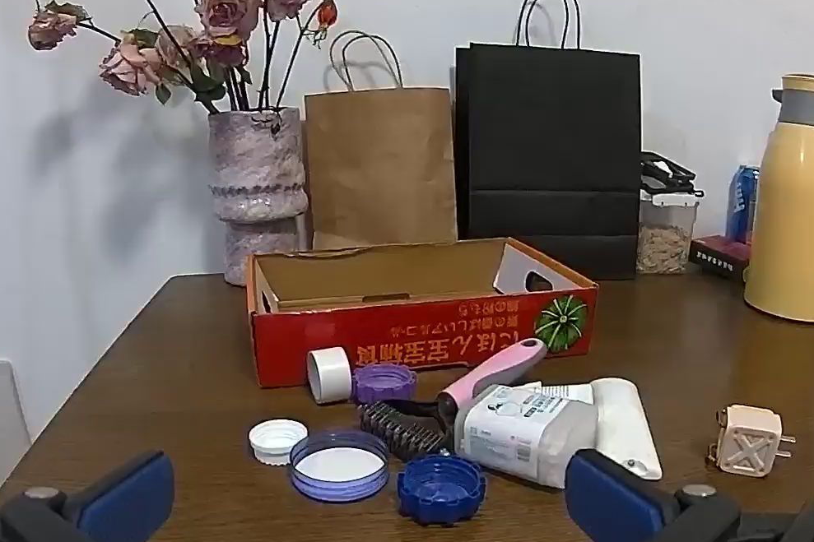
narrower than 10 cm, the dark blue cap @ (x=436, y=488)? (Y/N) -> Y
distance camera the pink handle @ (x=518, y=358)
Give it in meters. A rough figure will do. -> Approximately 0.48 m.
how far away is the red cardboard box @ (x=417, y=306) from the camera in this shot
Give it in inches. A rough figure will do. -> Looks like 21 in.
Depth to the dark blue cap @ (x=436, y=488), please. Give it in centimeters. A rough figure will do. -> Roughly 37 cm.
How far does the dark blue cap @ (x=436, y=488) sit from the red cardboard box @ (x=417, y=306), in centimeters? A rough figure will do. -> Looks like 20 cm.
